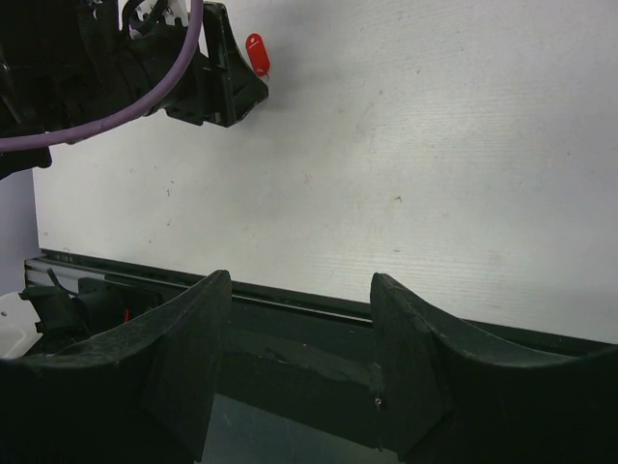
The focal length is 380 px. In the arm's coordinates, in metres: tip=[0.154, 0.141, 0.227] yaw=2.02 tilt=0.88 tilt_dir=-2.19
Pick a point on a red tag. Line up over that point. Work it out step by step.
Red tag: pixel (261, 63)
Spot straight below the gripper: (430, 224)
Offset right in the picture ≈ -0.179 m
Offset up in the picture ≈ 0.164 m
Picture right, in the arm's axes = (cos(yaw), sin(yaw)) = (cos(2.02), sin(2.02)) = (-0.434, 0.901)
Picture up, in the arm's axes = (-sin(yaw), cos(yaw)) = (-0.901, -0.434)
Move = offset right × picture right + offset up × picture up = -0.179 × (-0.434, 0.901) + 0.164 × (-0.901, -0.434) = (-0.070, -0.232) m
Goal = tip + move = (0.154, 0.141) + (-0.070, -0.232) = (0.084, -0.091) m
Length of the move = √((-0.070)² + (-0.232)²) = 0.242 m
Lined up to begin with (within 0.02 m)? 0.242 ≥ 0.02, so no
